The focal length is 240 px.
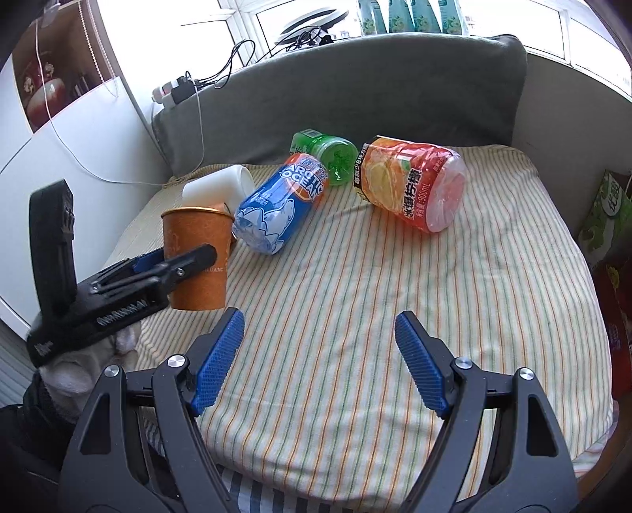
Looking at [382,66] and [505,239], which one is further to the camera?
[382,66]

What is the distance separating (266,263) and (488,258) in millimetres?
230

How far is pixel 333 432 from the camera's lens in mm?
132

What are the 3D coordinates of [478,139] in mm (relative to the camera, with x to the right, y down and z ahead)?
(284, -194, 326)

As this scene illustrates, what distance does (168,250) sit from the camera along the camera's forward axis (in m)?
0.177

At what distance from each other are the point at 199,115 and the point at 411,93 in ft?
1.435

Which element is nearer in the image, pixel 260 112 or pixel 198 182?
pixel 198 182

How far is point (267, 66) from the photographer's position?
338 millimetres

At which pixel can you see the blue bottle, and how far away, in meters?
(277, 205), 0.243 meters

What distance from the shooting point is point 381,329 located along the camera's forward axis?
0.582 feet

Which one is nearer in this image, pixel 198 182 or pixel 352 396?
pixel 352 396

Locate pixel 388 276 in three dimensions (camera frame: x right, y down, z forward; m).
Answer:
(0.063, 0.024, 0.209)

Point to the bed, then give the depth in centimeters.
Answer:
[356,316], 19.2 centimeters

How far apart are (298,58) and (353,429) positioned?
1.600 feet

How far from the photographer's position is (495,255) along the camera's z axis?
18.4 cm

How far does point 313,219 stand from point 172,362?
24.3 cm

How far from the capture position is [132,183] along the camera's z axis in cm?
51.1

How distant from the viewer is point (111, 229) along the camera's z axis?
1.510 ft

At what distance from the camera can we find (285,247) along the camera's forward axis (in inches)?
10.82
